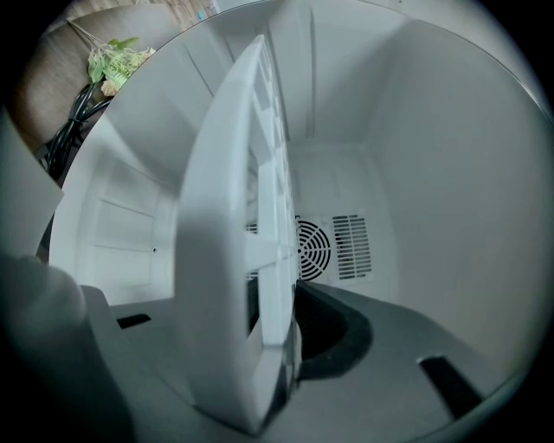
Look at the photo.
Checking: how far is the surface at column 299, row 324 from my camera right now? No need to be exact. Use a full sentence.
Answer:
Seen from the camera, the surface at column 299, row 324 lies at a depth of 83 mm.
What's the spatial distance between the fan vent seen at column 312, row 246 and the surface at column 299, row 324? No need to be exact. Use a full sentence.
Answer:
The fan vent seen at column 312, row 246 and the surface at column 299, row 324 sit about 95 mm from each other.
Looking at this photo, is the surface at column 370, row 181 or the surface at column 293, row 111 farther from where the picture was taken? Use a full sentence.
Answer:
Between the surface at column 370, row 181 and the surface at column 293, row 111, the more distant from the lens is the surface at column 370, row 181.
